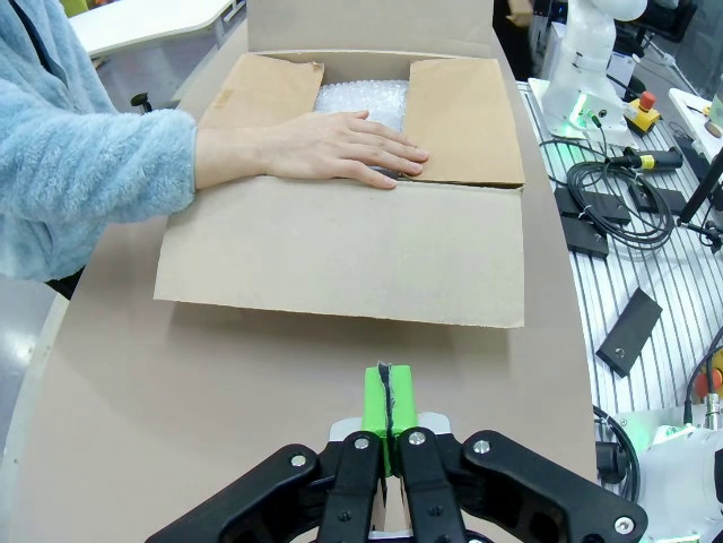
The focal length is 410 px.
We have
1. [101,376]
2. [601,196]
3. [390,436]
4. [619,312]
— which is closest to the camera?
[390,436]

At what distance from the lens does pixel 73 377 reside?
1.220 feet

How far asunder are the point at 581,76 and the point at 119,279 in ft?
2.966

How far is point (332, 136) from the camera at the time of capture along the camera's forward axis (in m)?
0.364

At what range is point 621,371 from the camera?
0.489 metres

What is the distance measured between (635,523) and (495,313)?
260 mm

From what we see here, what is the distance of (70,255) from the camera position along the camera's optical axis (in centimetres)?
53.5

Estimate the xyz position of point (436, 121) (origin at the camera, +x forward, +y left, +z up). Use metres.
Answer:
(0.418, -0.085, 0.168)

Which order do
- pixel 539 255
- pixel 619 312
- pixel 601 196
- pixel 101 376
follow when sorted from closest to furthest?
1. pixel 101 376
2. pixel 539 255
3. pixel 619 312
4. pixel 601 196

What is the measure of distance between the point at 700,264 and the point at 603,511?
2.656 feet

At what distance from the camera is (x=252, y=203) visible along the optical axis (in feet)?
1.192

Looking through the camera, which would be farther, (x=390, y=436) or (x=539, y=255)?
(x=539, y=255)

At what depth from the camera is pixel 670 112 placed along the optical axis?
209.5cm

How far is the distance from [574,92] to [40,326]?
2081 mm

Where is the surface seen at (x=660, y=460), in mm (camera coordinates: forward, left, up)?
(367, -371, -227)

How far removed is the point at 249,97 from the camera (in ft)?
1.503

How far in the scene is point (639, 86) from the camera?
2047 millimetres

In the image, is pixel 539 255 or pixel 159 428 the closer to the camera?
pixel 159 428

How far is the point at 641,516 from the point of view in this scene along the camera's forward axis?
2.43 inches

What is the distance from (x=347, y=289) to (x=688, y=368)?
576 mm

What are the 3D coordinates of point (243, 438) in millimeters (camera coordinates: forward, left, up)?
(342, 105, -147)

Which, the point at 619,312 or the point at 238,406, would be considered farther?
the point at 619,312

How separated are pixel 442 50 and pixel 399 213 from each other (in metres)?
0.319
